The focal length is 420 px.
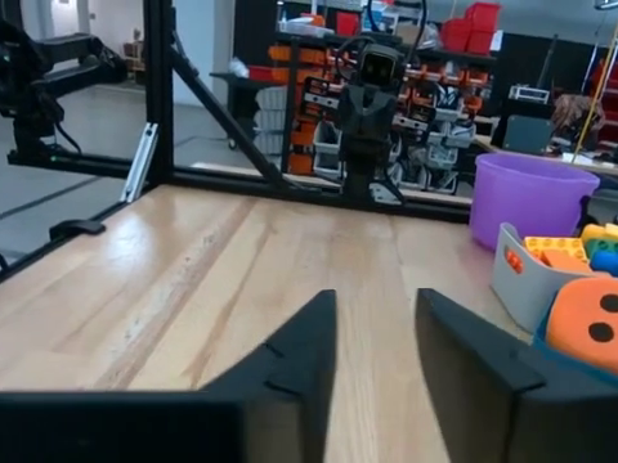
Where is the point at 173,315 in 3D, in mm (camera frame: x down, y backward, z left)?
(81, -409, 130)

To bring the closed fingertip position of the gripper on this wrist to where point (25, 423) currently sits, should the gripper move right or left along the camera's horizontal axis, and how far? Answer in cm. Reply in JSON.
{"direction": "left", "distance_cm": 4.1}

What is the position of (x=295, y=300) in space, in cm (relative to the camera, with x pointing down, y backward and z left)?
(7.5, -45.7, 1.4)

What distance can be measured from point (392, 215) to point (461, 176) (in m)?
1.701

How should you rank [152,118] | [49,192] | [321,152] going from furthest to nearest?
1. [49,192]
2. [321,152]
3. [152,118]

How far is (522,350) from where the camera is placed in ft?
0.222

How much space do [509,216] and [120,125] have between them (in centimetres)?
324.7

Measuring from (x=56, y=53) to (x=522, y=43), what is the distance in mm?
4881

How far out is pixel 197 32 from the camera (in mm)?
4837

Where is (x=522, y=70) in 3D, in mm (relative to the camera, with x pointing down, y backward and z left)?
(-1787, -4457, -2356)

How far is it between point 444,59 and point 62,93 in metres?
1.906

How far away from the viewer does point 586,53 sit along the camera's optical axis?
4267mm

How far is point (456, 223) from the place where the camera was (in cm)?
75.2

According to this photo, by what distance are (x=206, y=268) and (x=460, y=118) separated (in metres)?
2.036

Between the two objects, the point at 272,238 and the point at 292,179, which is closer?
the point at 272,238

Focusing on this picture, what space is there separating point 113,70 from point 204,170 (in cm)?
29.7

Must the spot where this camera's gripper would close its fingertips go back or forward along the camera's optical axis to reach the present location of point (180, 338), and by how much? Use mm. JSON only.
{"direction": "forward", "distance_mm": 269}

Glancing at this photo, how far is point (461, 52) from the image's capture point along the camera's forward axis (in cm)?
213.1

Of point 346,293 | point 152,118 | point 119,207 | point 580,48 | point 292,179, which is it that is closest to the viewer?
point 346,293

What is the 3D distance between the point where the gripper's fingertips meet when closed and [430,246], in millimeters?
557

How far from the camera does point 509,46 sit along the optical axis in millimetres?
4427

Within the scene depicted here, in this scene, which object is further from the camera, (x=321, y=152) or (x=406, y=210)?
(x=321, y=152)

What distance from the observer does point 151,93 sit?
2.339 ft

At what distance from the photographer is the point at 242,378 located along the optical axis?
0.061m

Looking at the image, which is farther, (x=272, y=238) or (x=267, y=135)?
(x=267, y=135)

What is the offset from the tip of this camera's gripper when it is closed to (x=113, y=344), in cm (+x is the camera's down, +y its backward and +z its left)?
(7.7, -25.4, 18.2)

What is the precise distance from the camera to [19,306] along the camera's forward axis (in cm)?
39.9
